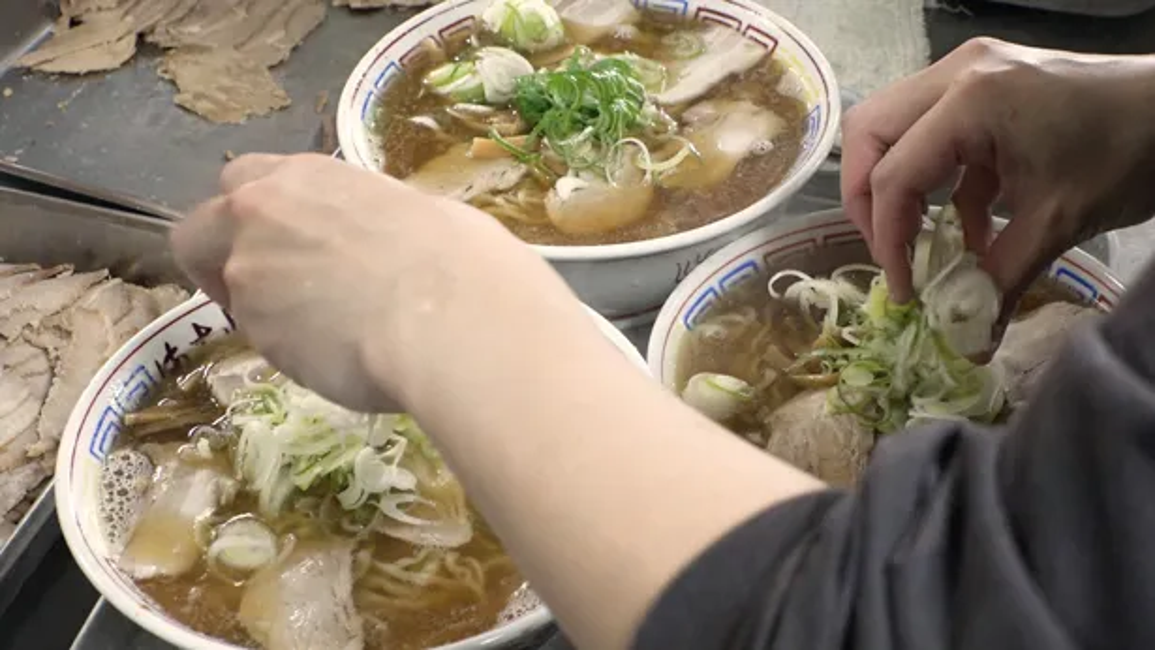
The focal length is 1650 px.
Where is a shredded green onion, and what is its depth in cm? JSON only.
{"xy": [906, 339], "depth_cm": 70.4}
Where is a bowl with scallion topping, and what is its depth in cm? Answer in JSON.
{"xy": [859, 344], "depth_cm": 72.7}
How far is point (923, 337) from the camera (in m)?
0.699
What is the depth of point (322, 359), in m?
0.531
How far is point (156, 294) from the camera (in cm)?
84.6
